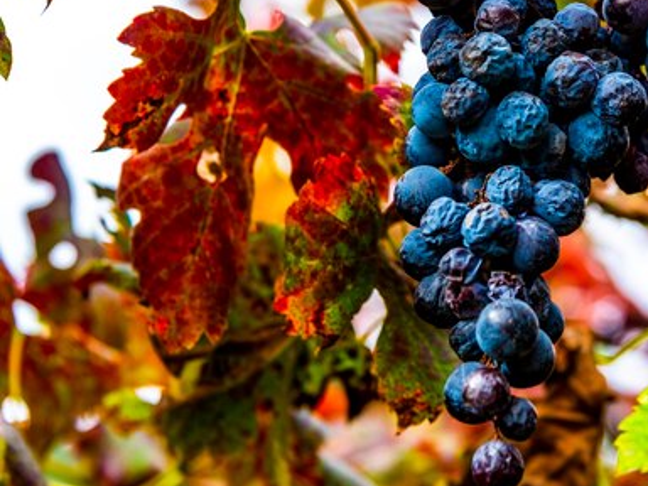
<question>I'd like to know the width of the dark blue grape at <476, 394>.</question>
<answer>The real-world width of the dark blue grape at <476, 394> is close to 13 mm.</answer>
